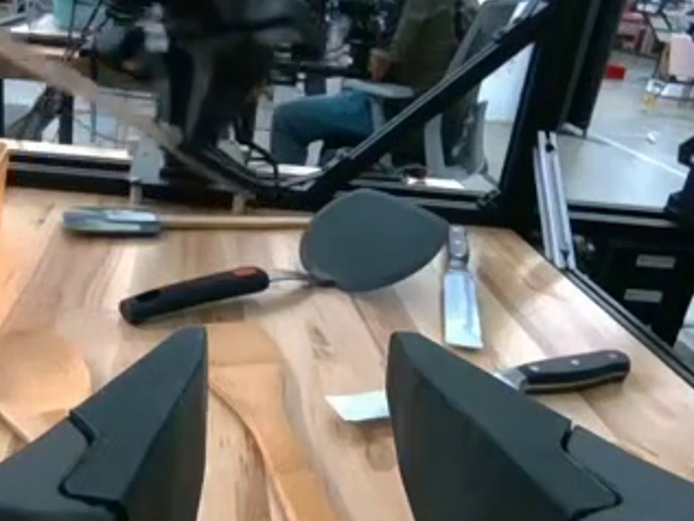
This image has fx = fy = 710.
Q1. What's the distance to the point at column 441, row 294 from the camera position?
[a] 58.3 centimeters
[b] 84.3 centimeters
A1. a

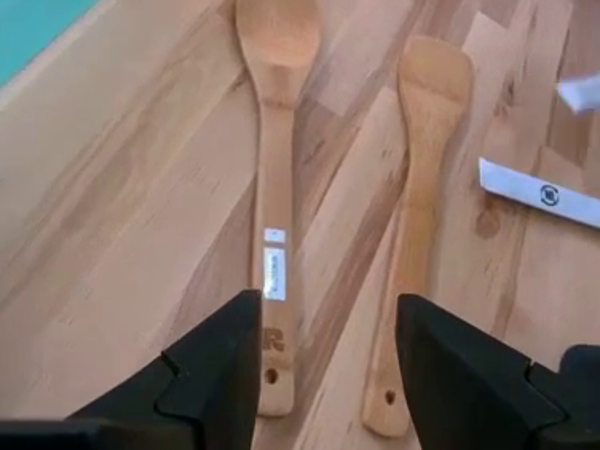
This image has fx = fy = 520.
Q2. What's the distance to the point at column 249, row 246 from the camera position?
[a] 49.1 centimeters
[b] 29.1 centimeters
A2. b

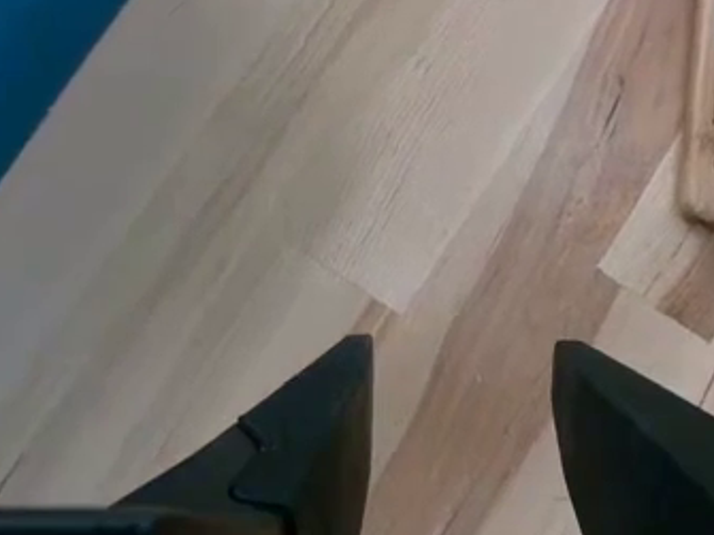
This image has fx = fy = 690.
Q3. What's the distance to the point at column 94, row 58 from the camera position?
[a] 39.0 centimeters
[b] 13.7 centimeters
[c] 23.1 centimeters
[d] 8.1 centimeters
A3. c

